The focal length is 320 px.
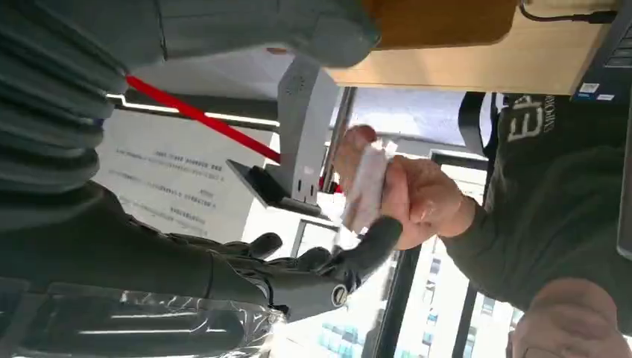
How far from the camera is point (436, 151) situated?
3.364 metres

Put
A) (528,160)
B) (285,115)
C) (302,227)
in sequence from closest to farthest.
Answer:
1. (528,160)
2. (285,115)
3. (302,227)

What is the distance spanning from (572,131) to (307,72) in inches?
39.20

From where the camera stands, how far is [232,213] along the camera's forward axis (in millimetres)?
3365

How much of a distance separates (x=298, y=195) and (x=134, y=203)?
356.0 cm

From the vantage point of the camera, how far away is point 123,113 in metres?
4.686

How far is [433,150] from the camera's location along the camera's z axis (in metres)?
3.371

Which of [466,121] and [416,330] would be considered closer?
[466,121]

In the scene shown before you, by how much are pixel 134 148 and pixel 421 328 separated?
419.7 cm

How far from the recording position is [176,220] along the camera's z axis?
145.55 inches

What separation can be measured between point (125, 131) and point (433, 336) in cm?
468.8

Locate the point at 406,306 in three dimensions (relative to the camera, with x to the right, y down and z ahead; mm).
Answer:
(933, 1304, 3334)

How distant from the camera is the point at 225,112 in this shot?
375.0 centimetres

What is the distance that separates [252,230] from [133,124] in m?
2.606

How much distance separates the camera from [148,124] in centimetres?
436.1

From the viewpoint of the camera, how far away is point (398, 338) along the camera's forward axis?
3325 mm

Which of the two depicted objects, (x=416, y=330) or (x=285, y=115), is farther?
(x=416, y=330)

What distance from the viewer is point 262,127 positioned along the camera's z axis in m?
3.463

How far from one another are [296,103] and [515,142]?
872 mm

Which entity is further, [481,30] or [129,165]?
[129,165]

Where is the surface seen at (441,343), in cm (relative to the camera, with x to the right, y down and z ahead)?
(122.9, 159.6, 315.0)

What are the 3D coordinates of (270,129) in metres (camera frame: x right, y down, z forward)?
(-0.491, -0.548, 3.413)

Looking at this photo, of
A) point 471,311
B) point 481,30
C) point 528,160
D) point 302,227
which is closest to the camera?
point 481,30
